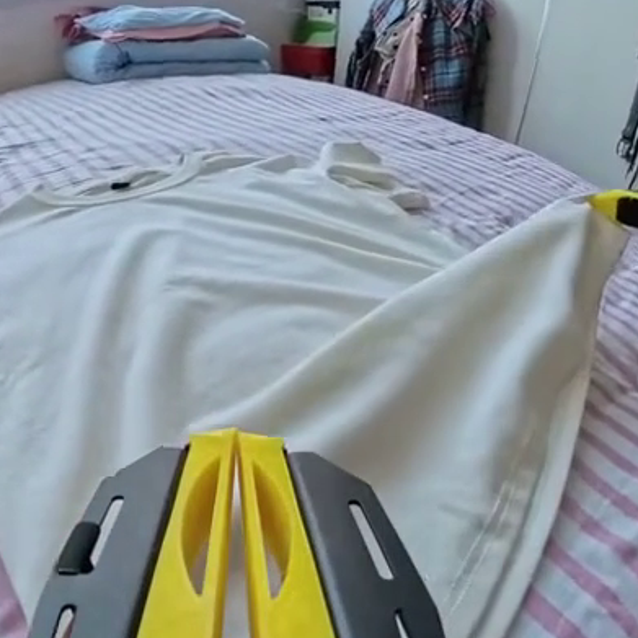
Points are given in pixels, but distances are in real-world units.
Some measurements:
How far does the point at 436,108 sit from the point at 132,340? Tell me briefly.
Answer: I get 1.386 meters.
How far does the point at 10,225 sit from the point at 358,30? Tell me briefly.
Answer: I get 1.700 meters.
How far does the point at 106,322 sit from the point at 292,620? Tell me briefly.
Answer: I get 0.246 meters.
the point at 358,30 or the point at 436,108 nearer to camera
Tell me briefly.
Answer: The point at 436,108, it seems.
Compute the depth of the point at 64,222 in camera coordinates. Tell me briefly.
Answer: 0.384 meters.
Depth comparison between the point at 10,225 and the point at 132,340: which is farther? Tell me briefly.
Answer: It's the point at 10,225.
